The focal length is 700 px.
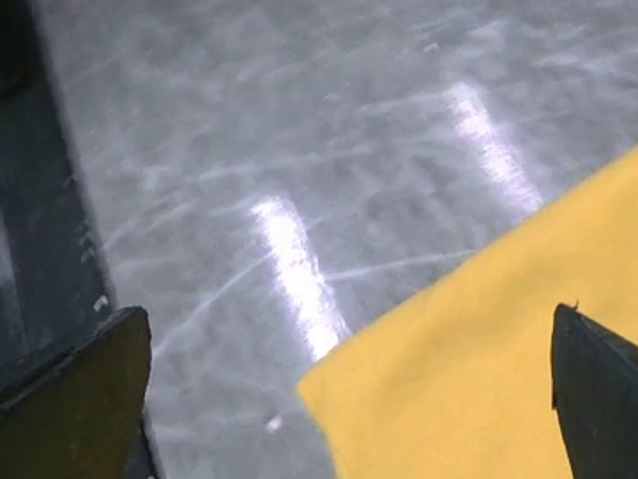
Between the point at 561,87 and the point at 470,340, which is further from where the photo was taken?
the point at 561,87

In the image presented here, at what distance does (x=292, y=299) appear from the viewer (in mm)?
404

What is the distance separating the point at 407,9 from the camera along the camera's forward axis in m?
0.45

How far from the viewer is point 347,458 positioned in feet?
1.08

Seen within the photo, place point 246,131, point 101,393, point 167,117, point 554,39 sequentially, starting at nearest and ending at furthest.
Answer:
point 101,393, point 554,39, point 246,131, point 167,117

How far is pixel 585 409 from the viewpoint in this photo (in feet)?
0.39

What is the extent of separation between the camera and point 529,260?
32.6 cm

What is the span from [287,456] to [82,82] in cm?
33.3

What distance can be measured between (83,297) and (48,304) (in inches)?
1.08

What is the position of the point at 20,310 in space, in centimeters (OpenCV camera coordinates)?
(-19.8, 4.7, 47.6)

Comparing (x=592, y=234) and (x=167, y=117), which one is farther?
(x=167, y=117)

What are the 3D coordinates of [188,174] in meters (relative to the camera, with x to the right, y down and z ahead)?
(-0.086, -0.043, 0.468)

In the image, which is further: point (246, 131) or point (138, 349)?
point (246, 131)

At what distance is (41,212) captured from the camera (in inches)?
19.78

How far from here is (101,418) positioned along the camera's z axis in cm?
12.7

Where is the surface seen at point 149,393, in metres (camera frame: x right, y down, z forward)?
(-0.100, 0.091, 0.418)

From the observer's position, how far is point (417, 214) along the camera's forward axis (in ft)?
1.29

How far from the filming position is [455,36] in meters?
0.43

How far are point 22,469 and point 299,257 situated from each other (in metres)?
0.32

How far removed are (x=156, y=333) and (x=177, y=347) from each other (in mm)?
19

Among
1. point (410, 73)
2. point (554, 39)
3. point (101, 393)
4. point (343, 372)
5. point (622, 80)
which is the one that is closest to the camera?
point (101, 393)

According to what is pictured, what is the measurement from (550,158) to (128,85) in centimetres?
31.3

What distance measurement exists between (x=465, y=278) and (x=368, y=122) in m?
0.14
